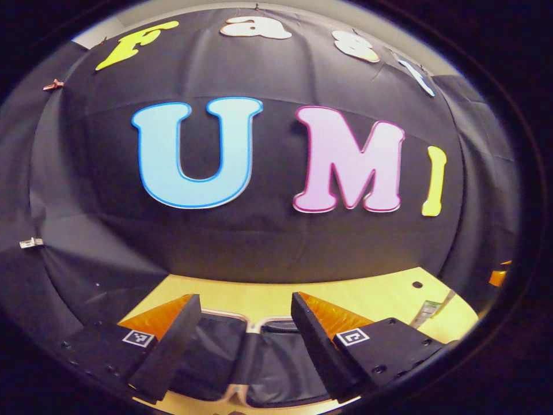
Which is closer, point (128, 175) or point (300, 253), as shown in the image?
point (128, 175)

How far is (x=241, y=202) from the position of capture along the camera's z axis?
46.1 centimetres

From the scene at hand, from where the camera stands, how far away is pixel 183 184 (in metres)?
0.409

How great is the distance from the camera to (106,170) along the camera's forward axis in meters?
0.362

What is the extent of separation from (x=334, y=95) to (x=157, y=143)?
0.509 metres

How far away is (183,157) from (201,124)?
103 mm

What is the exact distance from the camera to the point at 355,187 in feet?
1.628

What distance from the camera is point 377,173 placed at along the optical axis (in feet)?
1.626

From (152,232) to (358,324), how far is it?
0.587 meters

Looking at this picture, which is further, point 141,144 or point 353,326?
point 141,144

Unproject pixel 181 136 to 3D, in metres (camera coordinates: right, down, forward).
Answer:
(-0.228, -0.204, 0.381)

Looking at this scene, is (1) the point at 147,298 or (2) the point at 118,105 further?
(1) the point at 147,298

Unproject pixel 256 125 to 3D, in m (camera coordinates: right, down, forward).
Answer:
(-0.042, -0.232, 0.416)

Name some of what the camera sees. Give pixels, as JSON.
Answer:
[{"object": "tube", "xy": [428, 312]}]

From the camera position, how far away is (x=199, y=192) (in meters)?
0.423

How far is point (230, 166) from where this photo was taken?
1.379ft

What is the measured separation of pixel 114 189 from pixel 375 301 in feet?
3.139

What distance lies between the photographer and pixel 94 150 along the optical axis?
13.07 inches
